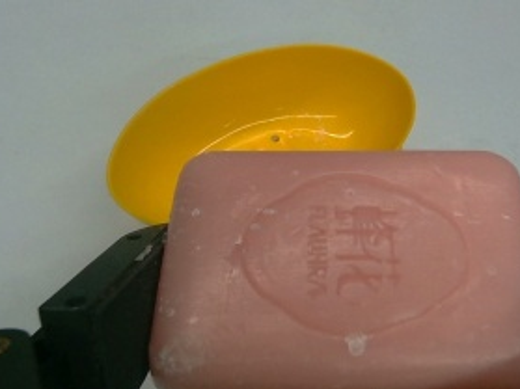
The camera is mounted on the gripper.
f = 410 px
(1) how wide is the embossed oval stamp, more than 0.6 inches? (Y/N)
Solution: Y
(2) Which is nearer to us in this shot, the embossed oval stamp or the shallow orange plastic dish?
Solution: embossed oval stamp
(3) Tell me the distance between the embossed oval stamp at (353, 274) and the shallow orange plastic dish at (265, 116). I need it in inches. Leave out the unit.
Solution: 5.0
